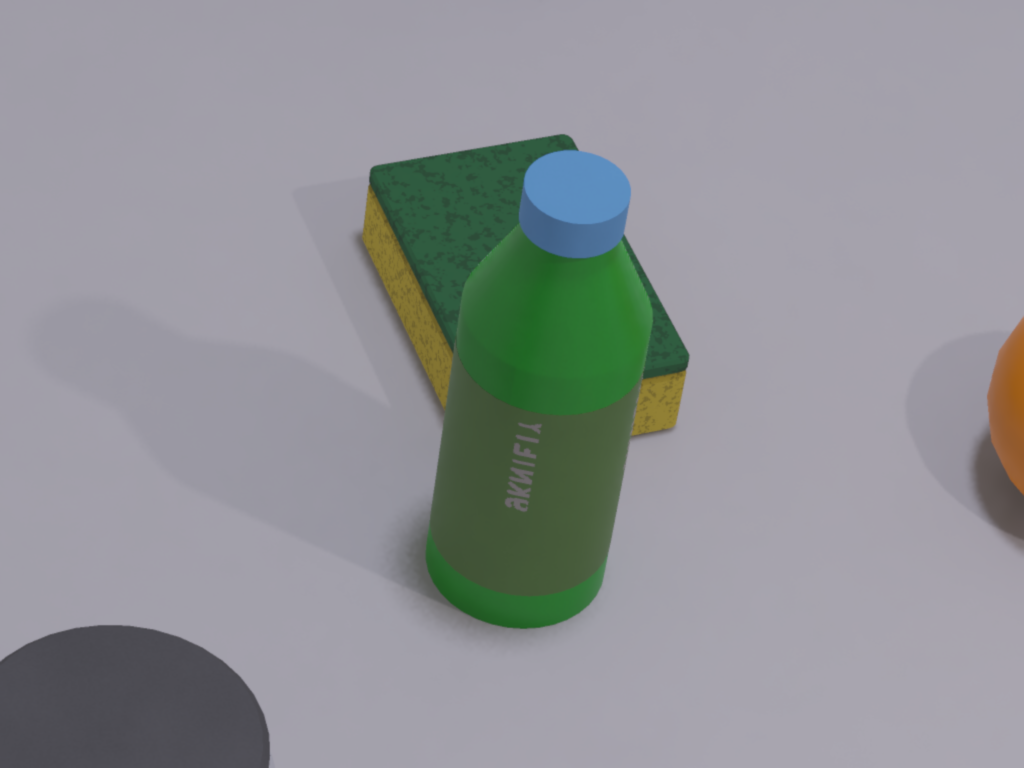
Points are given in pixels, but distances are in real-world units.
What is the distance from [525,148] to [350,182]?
0.065 meters

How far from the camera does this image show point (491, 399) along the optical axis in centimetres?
114.5

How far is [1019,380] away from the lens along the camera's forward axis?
1.228m

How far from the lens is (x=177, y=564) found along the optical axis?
3.969ft

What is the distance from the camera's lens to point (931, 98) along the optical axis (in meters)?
1.400

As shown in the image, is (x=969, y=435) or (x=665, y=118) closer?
(x=969, y=435)

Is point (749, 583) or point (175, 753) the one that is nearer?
point (175, 753)

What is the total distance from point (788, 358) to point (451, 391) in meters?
0.172

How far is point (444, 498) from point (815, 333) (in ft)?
0.580

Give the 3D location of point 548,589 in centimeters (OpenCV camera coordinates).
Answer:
(1.1, 6.1, 119.6)

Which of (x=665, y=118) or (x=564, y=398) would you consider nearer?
(x=564, y=398)

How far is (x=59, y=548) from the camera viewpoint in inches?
47.60

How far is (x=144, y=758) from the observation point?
1.022 m

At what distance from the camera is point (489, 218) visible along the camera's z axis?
4.213 ft

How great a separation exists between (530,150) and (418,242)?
0.196ft

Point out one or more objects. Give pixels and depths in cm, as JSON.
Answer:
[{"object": "bottle", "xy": [541, 403], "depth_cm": 113.8}]

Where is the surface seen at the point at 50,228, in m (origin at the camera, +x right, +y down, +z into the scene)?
(-0.150, -0.051, 1.305)

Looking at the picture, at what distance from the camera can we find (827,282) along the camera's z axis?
4.358ft
